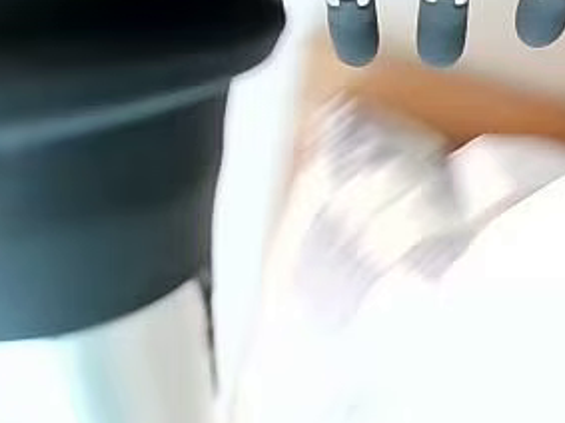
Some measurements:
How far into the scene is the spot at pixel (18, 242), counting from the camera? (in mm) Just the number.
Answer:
70
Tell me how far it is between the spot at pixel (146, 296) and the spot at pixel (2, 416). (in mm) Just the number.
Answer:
24
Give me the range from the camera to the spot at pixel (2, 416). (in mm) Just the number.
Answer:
84
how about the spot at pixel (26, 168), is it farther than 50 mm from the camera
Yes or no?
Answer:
yes
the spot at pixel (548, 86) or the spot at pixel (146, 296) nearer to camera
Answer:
spot at pixel (146, 296)
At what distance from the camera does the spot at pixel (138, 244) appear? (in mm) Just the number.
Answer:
75
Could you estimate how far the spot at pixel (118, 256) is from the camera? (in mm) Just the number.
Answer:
74
